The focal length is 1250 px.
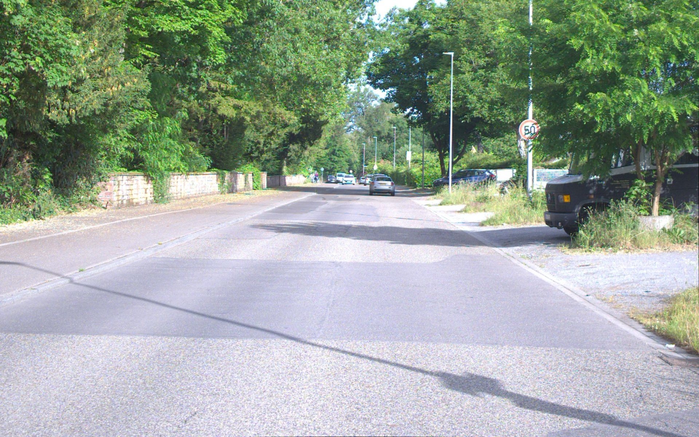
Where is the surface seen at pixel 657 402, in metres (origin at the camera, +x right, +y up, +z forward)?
(2.08, -1.26, 8.35)

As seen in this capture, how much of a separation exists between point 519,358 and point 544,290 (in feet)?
19.2

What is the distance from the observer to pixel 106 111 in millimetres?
30589

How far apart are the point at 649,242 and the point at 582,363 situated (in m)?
13.3

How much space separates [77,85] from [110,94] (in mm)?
743

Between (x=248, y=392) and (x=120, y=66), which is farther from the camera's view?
(x=120, y=66)

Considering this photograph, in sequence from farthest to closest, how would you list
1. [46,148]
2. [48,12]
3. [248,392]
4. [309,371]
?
[46,148] > [48,12] > [309,371] > [248,392]

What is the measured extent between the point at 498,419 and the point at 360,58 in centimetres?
5781

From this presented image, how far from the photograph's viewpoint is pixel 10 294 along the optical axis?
13464 millimetres

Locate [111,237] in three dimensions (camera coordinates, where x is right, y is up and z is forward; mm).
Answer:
(-4366, -424, 23075)

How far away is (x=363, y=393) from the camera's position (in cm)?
833

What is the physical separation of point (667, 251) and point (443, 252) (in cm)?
387

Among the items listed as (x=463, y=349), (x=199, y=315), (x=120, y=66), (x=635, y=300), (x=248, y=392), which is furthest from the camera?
(x=120, y=66)

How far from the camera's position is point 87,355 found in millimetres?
9660

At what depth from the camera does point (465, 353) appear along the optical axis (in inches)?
403

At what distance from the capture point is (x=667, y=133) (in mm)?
22567

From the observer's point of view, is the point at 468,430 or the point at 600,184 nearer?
the point at 468,430

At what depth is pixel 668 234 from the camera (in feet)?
75.1

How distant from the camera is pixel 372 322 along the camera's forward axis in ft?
39.4

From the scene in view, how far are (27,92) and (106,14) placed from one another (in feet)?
13.2

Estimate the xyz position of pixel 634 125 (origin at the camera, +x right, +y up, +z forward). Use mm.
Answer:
(5207, 1601, 22635)

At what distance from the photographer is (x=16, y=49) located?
2565 centimetres

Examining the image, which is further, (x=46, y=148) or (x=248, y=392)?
(x=46, y=148)
